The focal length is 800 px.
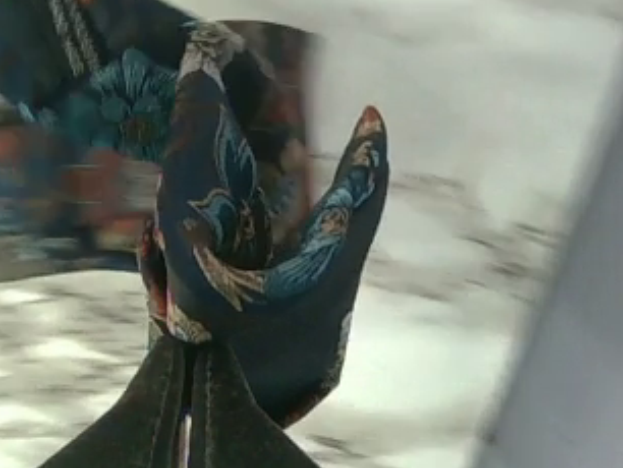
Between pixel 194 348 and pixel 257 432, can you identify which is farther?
pixel 194 348

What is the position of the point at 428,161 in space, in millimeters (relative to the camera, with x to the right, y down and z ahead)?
(34, -21, 242)

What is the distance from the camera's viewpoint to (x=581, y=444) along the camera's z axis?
0.887 feet

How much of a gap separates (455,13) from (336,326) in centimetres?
10.7

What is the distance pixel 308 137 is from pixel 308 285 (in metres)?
0.100

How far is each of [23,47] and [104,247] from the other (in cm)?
8.1

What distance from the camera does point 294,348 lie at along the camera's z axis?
0.146m

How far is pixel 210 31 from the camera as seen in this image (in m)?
0.175

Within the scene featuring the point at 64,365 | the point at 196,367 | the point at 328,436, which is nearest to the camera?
the point at 196,367

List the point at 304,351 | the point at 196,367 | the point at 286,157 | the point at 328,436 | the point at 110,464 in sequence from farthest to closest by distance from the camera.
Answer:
1. the point at 328,436
2. the point at 286,157
3. the point at 304,351
4. the point at 196,367
5. the point at 110,464

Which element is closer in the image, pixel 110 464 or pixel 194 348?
pixel 110 464

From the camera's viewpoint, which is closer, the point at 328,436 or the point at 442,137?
the point at 442,137

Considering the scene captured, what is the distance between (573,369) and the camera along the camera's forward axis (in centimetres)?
27.6

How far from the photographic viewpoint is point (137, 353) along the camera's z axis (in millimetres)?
267

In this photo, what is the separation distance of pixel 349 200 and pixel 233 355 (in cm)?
3.6

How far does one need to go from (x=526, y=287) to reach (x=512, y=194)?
36 mm

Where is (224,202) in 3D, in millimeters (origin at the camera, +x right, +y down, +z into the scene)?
(-16, -6, 144)

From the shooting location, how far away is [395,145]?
0.781 feet

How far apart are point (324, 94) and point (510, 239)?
0.258 feet

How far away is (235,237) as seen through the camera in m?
0.144

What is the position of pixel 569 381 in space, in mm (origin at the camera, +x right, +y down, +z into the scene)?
(86, 50, 278)

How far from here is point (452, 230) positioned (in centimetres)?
25.6

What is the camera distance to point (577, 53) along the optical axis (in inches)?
9.06
